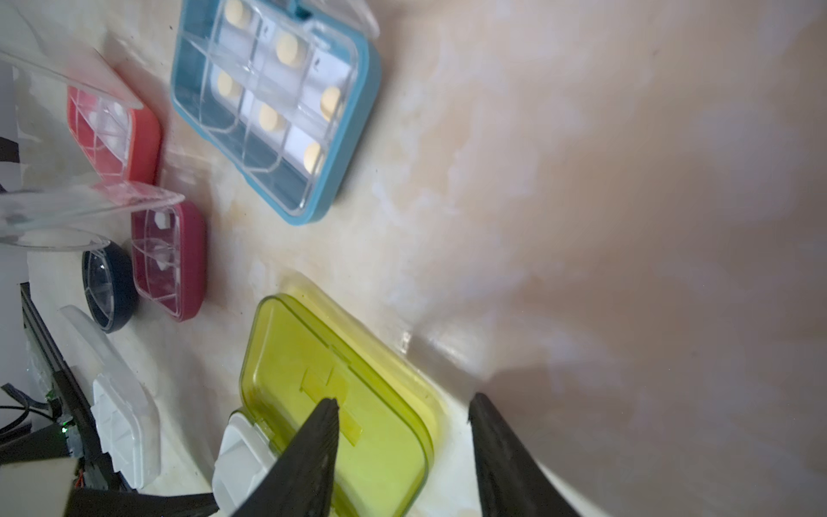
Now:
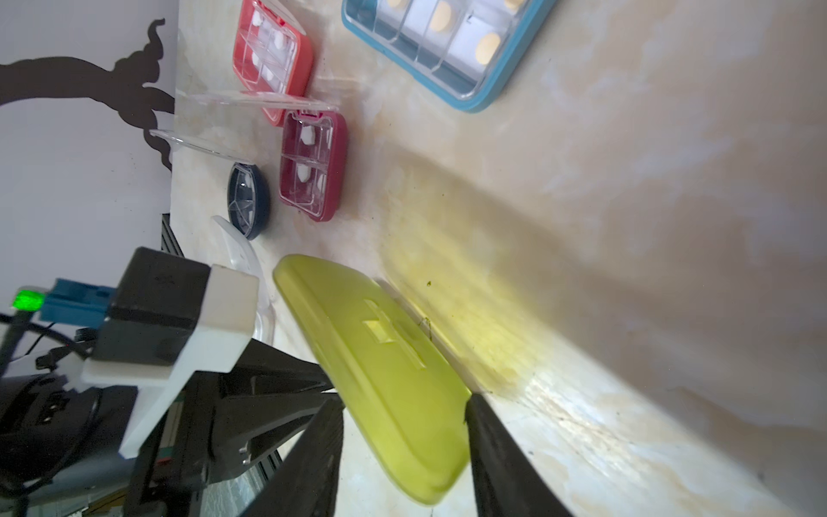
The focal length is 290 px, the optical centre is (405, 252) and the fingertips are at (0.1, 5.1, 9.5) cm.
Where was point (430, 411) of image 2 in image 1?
out of view
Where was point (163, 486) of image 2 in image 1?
out of view
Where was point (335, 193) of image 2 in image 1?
[196, 288]
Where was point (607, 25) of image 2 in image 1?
[419, 145]
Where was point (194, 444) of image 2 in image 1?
out of view
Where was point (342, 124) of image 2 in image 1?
[191, 214]
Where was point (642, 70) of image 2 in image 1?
[451, 195]
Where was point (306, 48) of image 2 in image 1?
[145, 124]
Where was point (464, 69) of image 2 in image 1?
[302, 170]
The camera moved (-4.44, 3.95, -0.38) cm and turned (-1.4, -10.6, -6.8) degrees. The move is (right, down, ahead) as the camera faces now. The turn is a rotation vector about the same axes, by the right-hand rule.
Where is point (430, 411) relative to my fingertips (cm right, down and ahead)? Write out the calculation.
Match in image 1: out of view, so can't triangulate
Depth by eye ≈ 11.2 cm
Right of the camera ≈ 1.0 cm
Down from the camera ≈ 5.7 cm
From the fingertips = (right, down, depth) - fingertips = (1.0, 5.7, 11.2) - (0.1, 5.1, 9.5) = (0.9, 0.6, 1.7) cm
Between the fingers? maybe
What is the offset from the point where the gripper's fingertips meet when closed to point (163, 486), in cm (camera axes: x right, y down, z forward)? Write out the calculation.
Match in image 1: out of view, so can't triangulate
Depth by eye ≈ 13.0 cm
Right of the camera ≈ -10.9 cm
Down from the camera ≈ 9.8 cm
From the fingertips = (right, down, depth) - fingertips = (-10.9, 9.8, 13.0) - (0.1, 5.1, 9.5) = (-11.0, 4.7, 3.5) cm
Between the fingers? no
